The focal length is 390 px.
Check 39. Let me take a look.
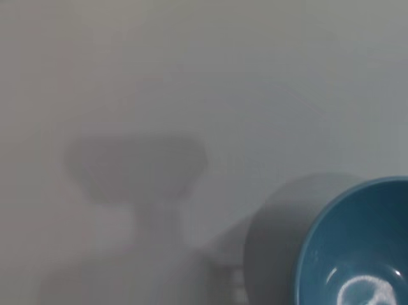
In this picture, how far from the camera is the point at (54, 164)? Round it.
11 in
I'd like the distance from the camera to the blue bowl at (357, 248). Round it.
10 in
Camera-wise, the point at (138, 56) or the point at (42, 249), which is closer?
the point at (42, 249)
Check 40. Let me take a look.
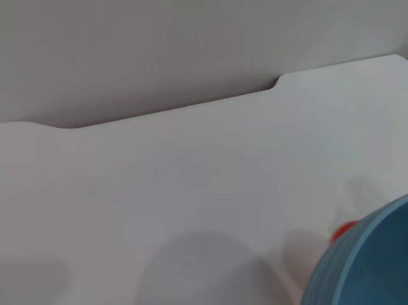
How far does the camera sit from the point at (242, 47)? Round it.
19 in
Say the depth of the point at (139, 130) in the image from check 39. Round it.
12 in
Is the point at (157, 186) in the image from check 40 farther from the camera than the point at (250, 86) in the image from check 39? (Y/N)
Y
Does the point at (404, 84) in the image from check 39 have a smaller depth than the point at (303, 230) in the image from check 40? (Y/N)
Y
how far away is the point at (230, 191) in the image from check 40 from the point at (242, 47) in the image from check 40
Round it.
8 in
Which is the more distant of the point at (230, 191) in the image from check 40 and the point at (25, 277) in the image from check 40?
the point at (230, 191) in the image from check 40
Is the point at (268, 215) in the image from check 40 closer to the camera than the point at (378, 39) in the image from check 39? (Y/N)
N
